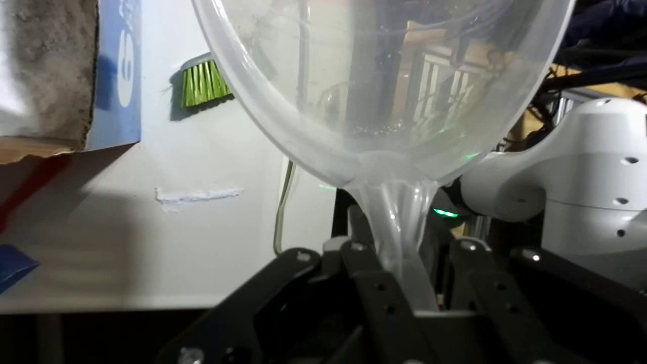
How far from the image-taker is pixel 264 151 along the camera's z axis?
0.575m

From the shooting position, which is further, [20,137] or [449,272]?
[20,137]

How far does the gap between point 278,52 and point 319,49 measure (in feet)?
0.066

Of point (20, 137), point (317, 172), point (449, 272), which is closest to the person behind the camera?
point (449, 272)

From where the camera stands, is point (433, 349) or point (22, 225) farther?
point (22, 225)

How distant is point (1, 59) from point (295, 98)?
0.383m

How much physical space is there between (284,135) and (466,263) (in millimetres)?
96

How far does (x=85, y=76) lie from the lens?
39.0cm

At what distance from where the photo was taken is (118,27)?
34.6 centimetres

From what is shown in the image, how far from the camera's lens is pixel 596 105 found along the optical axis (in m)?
0.444

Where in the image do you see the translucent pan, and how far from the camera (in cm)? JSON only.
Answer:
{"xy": [323, 136], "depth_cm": 18.0}

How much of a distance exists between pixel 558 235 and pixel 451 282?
1.403ft

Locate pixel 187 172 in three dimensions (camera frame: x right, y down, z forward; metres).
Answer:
(-0.203, -0.018, 0.543)

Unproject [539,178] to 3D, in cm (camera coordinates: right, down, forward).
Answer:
(28.5, -0.8, 49.7)

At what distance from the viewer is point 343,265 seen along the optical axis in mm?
117

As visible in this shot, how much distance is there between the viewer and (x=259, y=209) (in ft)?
1.931

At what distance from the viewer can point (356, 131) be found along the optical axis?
7.30 inches

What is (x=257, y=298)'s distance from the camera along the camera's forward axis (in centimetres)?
10.0
